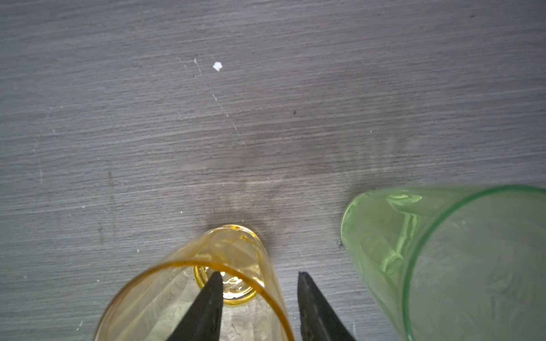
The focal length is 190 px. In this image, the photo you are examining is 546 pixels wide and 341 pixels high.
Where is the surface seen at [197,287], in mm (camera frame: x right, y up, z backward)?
(-55, -94, -165)

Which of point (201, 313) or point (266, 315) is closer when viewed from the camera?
point (201, 313)

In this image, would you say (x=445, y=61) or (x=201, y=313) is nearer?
(x=201, y=313)

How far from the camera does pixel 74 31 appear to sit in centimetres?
16.6

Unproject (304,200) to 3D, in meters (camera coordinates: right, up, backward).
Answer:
(0.037, -0.023, -0.164)

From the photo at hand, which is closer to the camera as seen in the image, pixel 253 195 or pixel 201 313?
pixel 201 313

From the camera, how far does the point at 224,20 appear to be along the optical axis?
0.535 ft

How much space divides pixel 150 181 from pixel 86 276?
9.9 centimetres

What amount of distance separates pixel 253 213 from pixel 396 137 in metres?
0.14

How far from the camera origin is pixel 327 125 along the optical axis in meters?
0.16

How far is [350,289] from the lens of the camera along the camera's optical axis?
164 mm

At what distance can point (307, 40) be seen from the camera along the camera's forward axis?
0.16 metres

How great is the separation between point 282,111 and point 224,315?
0.17 metres

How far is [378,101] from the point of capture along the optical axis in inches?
6.34

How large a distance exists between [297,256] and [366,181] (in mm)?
85

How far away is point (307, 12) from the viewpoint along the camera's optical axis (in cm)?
16.2

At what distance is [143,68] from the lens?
0.17m
